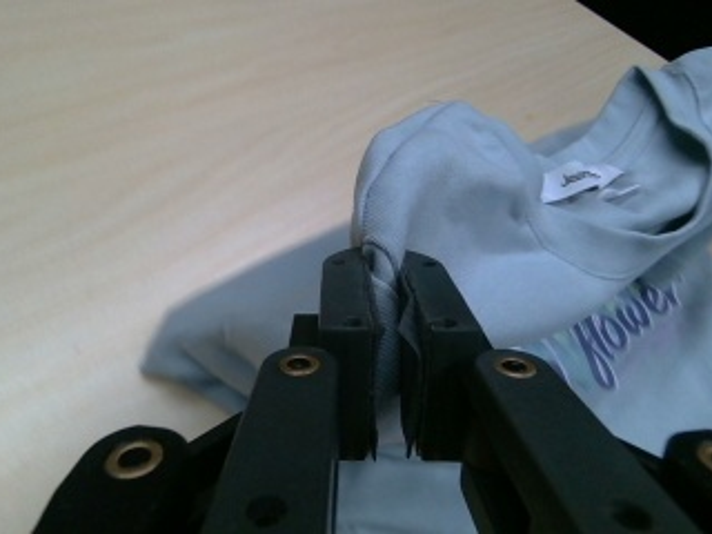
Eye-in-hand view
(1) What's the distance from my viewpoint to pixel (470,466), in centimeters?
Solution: 7.7
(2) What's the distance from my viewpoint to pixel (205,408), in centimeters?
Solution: 19.6
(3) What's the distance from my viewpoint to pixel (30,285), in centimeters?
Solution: 20.7
